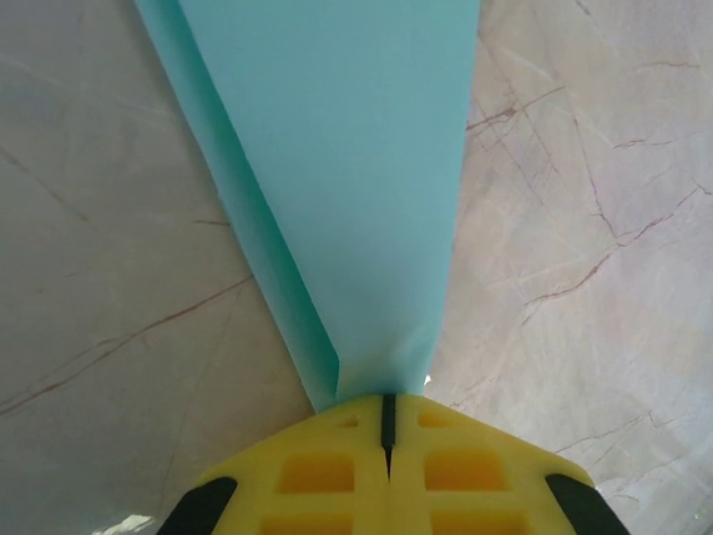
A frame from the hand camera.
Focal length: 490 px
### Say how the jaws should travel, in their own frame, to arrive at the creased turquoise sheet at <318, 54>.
Left by 0.9 cm; up by 6.6 cm; forward by 0.0 cm

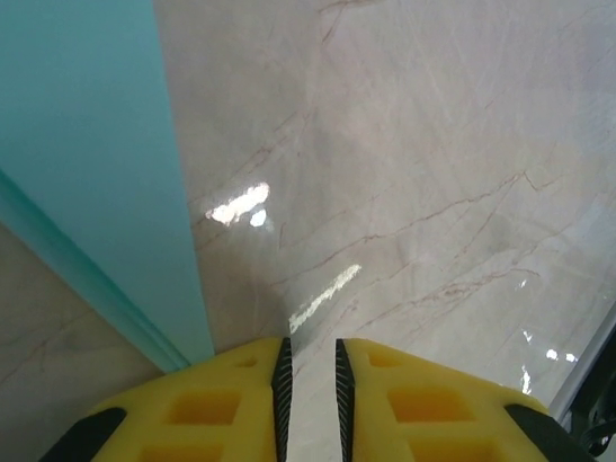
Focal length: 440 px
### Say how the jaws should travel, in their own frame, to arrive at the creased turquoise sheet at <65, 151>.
Left by 3.3 cm; up by 5.2 cm; back by 1.3 cm

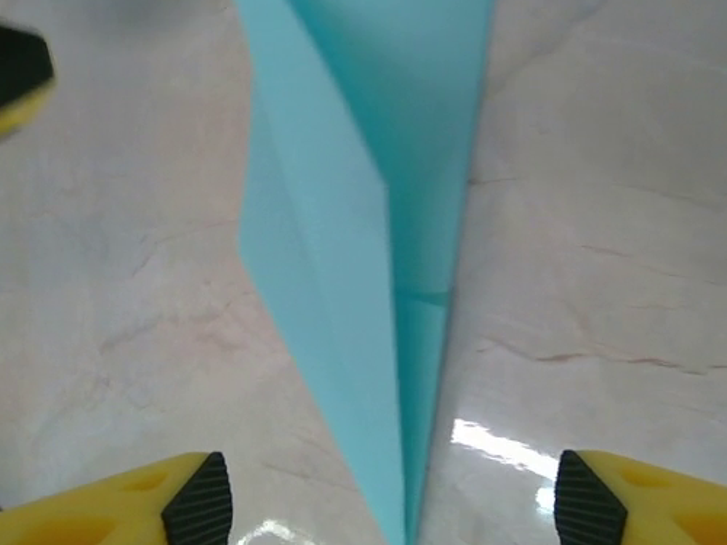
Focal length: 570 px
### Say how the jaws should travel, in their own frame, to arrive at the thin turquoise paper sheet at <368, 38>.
Left by 0.7 cm; up by 5.8 cm; forward by 12.2 cm

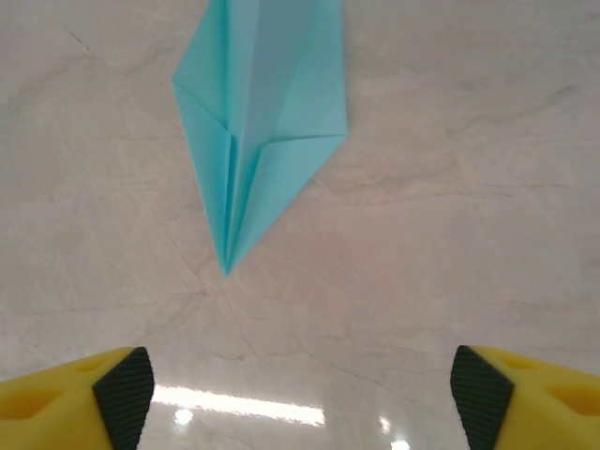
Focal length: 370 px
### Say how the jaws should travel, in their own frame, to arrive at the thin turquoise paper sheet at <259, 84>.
Left by 2.6 cm; up by 4.9 cm; forward by 19.0 cm

